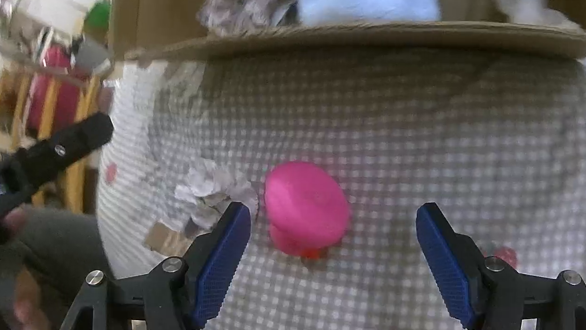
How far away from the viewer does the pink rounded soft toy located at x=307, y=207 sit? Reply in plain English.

I'd say 12.8 cm.

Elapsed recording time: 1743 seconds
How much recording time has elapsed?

1743 seconds

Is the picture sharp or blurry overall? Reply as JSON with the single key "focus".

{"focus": "blurry"}

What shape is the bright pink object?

It is a rounded, bulging shape.

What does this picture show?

A gripper with two dark fingers is held over a checked cloth with a bright pink object and a crumpled whitish item on it, and a cardboard box is at the top.

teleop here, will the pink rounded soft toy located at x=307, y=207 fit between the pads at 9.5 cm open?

Yep

